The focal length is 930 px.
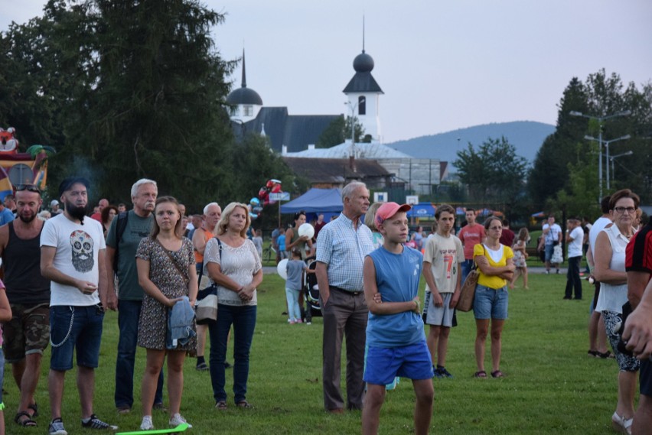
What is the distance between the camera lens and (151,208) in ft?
27.0

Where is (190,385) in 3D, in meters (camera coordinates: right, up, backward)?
(-1.49, -1.86, -10.23)

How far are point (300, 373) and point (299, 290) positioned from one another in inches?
242

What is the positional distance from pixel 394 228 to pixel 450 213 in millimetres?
4011

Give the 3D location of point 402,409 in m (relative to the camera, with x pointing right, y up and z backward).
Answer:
(0.71, -1.80, -8.67)

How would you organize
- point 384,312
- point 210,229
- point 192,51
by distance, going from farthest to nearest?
point 192,51, point 210,229, point 384,312

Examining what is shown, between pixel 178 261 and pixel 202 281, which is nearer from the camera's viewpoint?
pixel 178 261

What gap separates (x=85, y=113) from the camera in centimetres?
3662

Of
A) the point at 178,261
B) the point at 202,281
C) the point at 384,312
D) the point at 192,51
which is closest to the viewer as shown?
the point at 384,312

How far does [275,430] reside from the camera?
7.75 m

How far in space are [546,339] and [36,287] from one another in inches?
347

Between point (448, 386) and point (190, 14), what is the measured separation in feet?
91.7

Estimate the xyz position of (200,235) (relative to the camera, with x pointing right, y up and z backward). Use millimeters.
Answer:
(-1538, -224, -11320)

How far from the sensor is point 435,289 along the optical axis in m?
10.3

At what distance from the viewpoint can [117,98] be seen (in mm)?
35125

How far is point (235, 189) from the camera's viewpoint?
44.3 metres

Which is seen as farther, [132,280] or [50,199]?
[50,199]

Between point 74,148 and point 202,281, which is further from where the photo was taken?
point 74,148

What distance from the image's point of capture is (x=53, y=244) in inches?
293

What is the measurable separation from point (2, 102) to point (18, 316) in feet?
134

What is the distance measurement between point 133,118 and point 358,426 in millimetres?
28771

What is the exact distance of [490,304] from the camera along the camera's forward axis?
10.4 m

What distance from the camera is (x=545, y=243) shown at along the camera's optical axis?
33.8 m
